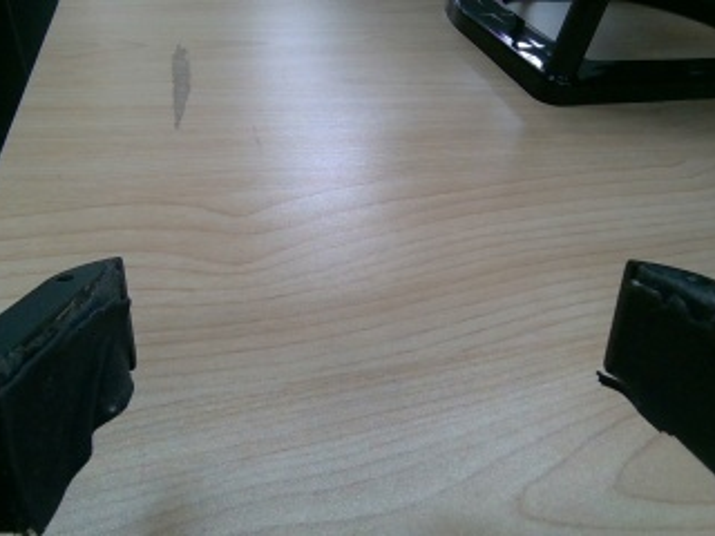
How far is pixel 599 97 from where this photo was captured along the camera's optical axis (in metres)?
0.281

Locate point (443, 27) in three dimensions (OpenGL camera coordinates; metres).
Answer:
(0.060, 0.169, -0.345)

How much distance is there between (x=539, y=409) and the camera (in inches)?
5.50

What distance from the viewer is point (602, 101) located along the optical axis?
285 mm

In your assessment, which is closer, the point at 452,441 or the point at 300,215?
the point at 452,441

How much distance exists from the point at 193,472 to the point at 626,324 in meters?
0.097

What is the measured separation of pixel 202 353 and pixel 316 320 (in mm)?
36

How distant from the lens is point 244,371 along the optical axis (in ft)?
0.439

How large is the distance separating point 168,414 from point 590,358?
0.412 feet

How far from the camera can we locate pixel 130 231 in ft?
0.541

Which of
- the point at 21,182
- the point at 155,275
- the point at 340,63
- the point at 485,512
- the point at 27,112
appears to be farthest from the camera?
the point at 340,63

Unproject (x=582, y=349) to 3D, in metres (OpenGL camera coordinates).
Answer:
(0.070, -0.026, -0.158)

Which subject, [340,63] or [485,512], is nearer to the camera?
[485,512]

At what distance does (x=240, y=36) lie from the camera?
292 mm

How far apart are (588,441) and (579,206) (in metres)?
0.111

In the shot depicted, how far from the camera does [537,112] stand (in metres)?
0.270

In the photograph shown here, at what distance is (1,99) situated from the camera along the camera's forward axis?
3.132 feet
